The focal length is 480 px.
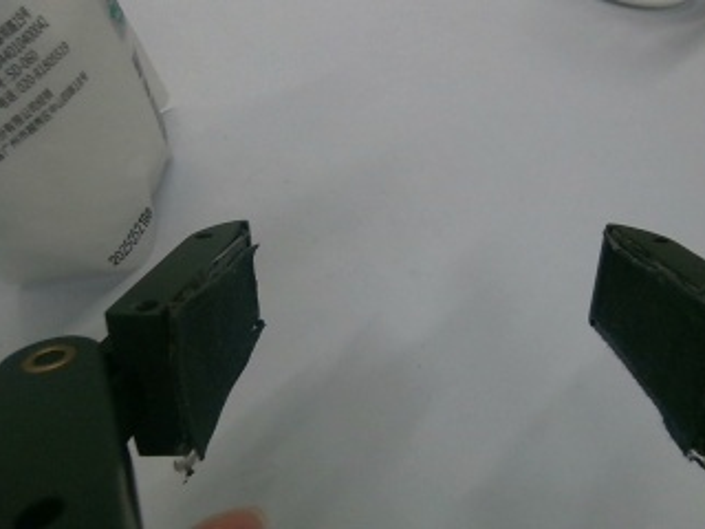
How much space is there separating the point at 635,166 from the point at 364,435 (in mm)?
150

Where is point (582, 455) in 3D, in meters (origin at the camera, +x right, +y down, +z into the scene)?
(0.062, 0.051, 0.122)

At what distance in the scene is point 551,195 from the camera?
0.566ft

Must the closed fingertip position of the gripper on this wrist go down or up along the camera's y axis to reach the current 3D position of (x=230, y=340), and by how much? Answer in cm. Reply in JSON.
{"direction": "down", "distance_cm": 1.9}

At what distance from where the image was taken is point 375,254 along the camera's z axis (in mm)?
157

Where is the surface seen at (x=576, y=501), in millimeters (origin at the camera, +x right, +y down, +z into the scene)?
(57, 60, 116)

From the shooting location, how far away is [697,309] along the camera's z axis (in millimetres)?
70

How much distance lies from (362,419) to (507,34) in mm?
200

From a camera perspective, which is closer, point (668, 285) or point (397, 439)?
point (668, 285)

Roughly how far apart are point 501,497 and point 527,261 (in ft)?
0.24

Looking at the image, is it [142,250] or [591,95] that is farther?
[591,95]

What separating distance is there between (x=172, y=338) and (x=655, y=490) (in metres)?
0.12

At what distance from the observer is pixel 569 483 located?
0.12 m

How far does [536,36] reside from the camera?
0.755 feet

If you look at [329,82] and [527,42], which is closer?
[329,82]

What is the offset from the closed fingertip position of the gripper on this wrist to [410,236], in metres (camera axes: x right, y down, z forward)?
(0.006, -0.005, 0.054)

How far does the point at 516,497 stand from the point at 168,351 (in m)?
0.09

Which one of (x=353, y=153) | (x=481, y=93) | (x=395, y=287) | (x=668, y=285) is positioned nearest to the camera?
(x=668, y=285)

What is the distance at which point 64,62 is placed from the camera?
0.378 ft

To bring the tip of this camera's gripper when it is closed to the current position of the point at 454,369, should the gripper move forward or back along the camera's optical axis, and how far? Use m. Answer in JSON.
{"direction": "forward", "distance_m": 0.029}

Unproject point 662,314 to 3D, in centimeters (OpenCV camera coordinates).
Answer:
(5.4, 0.9, 7.8)

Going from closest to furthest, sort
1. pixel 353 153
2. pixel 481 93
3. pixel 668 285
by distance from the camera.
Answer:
pixel 668 285 < pixel 353 153 < pixel 481 93

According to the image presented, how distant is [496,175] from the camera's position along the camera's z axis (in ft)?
0.58

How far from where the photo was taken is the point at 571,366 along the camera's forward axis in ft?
0.45

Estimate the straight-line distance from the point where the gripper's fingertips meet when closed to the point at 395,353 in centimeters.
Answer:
4.4

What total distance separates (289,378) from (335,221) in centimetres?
5.6

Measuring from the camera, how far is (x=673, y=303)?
0.248 feet
